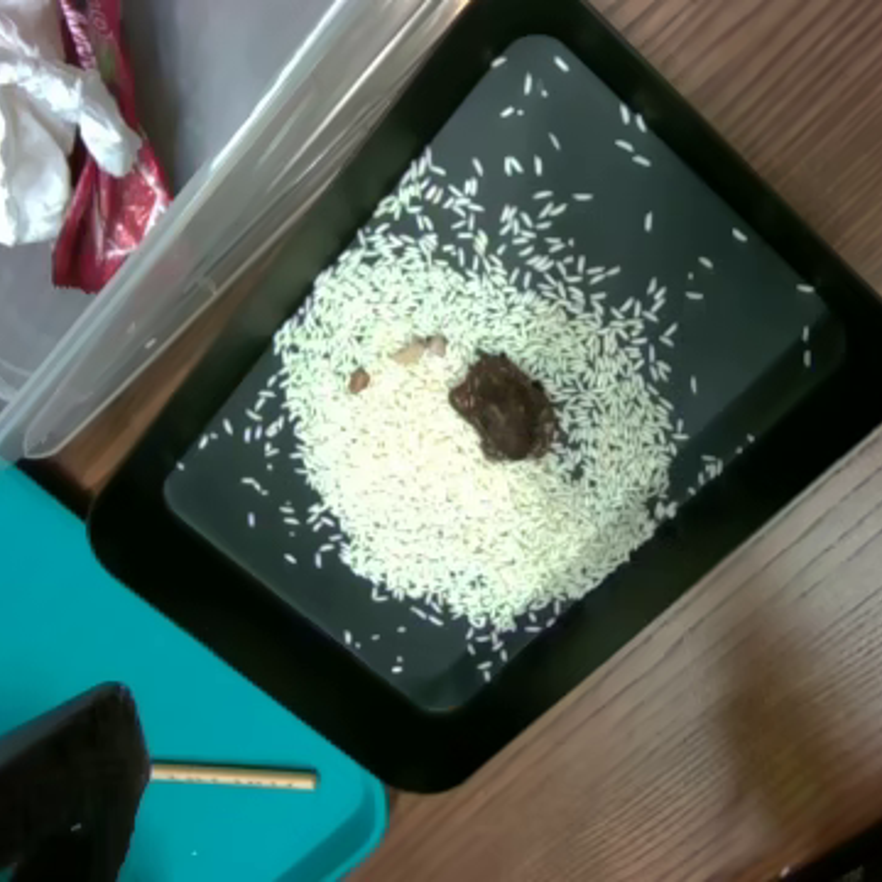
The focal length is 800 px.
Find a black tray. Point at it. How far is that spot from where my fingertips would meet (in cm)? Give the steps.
Where the fingertips would meet: at (518, 730), depth ≈ 9.5 cm
Black tray: at (420, 723), depth ≈ 36.5 cm
Ahead = object depth - fingertip depth = 36.5 - 9.5 = 27.0 cm
Right of the fingertips ≈ -4.6 cm
Down from the fingertips ≈ 9.6 cm
Distance = √(ahead² + right² + down²) = √(27.0² + (-4.6)² + 9.6²) = 29.0 cm
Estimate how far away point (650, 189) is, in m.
0.284
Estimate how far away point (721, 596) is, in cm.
33.9
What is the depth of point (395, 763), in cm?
34.5
